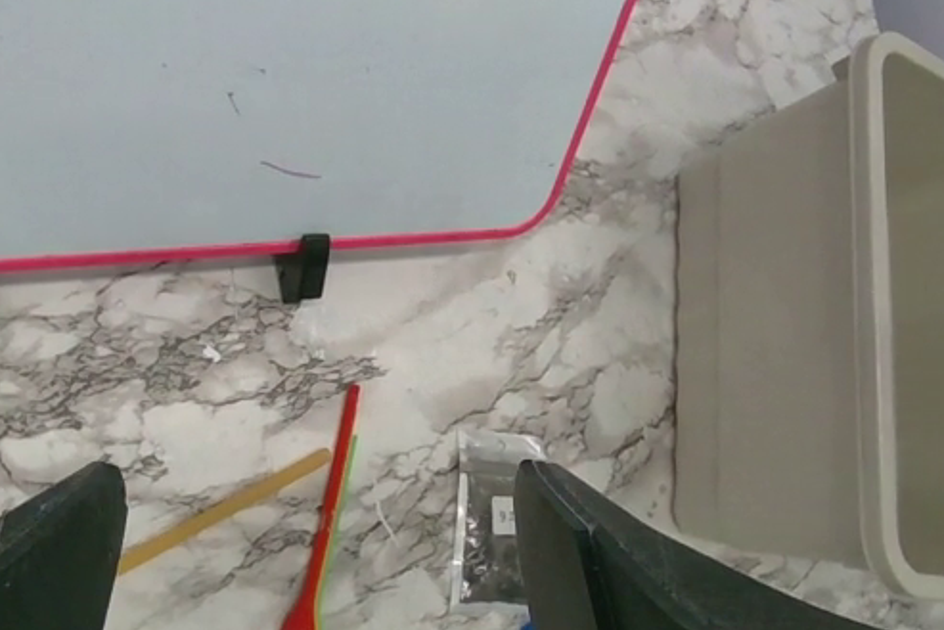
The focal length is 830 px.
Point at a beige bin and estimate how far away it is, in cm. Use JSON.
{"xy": [883, 370], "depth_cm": 38.8}
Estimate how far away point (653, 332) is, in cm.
52.4
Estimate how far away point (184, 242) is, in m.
0.35
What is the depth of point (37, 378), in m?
0.34
